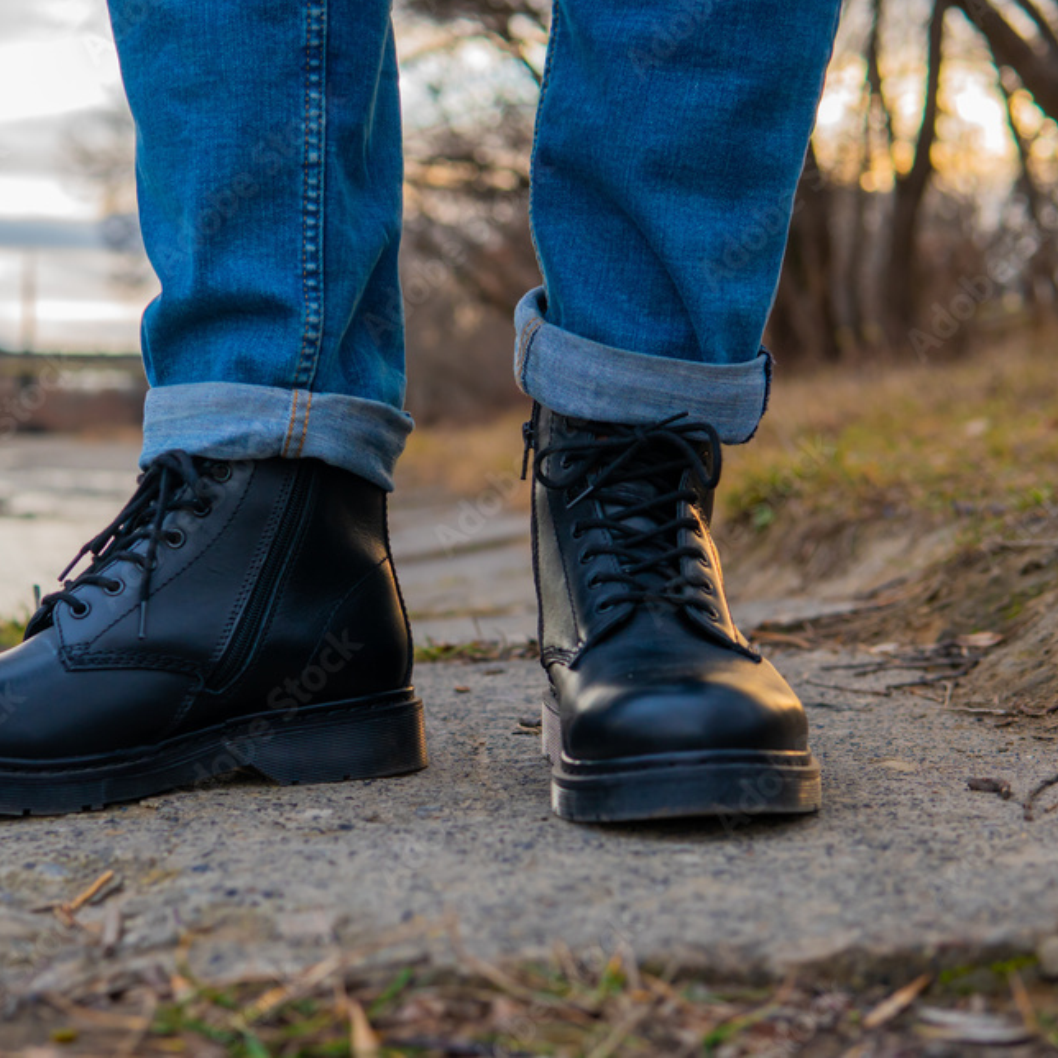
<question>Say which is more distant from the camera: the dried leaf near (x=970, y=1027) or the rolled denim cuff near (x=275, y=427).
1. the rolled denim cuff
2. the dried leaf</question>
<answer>1</answer>
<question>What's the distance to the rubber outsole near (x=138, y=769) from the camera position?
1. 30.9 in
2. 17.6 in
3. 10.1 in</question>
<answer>1</answer>
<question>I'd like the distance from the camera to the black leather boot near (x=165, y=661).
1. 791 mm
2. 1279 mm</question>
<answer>1</answer>
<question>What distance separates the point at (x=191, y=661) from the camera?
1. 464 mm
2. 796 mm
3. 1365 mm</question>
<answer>2</answer>
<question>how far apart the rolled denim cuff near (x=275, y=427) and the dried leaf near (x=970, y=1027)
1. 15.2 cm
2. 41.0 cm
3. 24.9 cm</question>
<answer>2</answer>
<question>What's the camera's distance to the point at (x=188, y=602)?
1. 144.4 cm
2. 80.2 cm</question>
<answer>2</answer>
